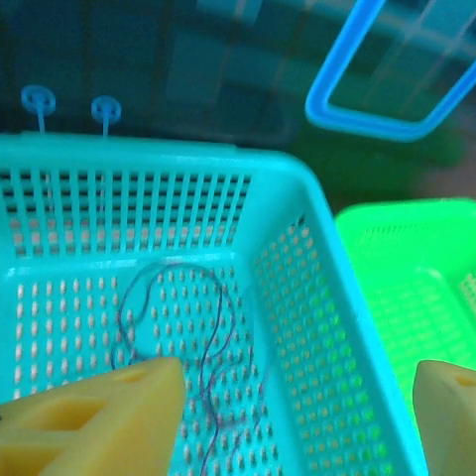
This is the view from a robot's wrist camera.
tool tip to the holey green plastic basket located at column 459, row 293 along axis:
31.3 centimeters
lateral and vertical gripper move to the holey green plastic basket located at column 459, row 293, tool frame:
Right 19.0 centimeters; down 19.3 centimeters
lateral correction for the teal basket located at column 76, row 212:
Left
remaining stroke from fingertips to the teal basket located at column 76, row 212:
17.9 centimeters
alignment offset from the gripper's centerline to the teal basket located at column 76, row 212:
Left 15.8 centimeters; down 3.5 centimeters
